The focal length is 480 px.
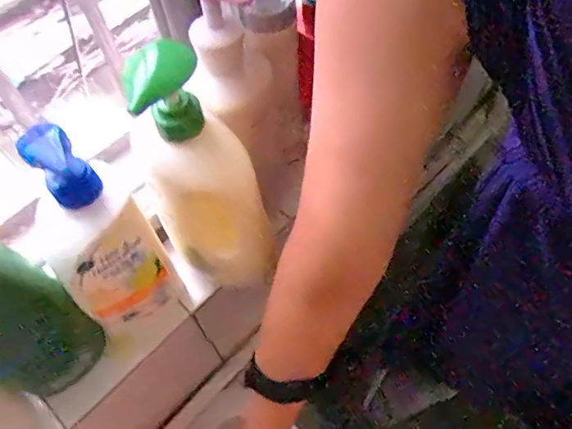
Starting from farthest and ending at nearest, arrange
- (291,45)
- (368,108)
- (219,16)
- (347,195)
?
(291,45)
(219,16)
(347,195)
(368,108)

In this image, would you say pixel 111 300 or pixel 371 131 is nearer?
pixel 371 131

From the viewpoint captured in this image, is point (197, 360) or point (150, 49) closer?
point (150, 49)

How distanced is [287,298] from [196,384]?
330mm

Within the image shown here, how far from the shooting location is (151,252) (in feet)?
1.40

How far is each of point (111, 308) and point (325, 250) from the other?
0.21 m

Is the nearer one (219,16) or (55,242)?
(219,16)

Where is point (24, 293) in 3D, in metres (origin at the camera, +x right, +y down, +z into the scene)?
(-0.197, 0.059, 0.364)

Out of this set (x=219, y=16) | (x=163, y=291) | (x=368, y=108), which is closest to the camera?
(x=368, y=108)

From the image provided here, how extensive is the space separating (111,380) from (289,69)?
0.35 metres

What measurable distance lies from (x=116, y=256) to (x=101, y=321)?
9.0 centimetres

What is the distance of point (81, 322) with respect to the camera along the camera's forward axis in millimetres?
424

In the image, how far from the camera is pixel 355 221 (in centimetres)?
35.2

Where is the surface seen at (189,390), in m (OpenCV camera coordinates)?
(-0.126, 0.230, 0.635)

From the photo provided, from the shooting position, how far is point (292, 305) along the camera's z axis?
1.255ft

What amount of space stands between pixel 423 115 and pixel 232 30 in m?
0.16

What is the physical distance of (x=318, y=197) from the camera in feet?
1.10

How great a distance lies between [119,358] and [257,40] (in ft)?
1.07

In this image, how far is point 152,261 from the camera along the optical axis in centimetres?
43.5

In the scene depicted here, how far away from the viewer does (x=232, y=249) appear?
1.447 feet

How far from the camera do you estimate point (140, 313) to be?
0.47 m

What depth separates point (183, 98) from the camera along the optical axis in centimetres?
33.4

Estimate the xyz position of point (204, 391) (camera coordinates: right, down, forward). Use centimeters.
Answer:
(-10.8, 23.6, 64.4)
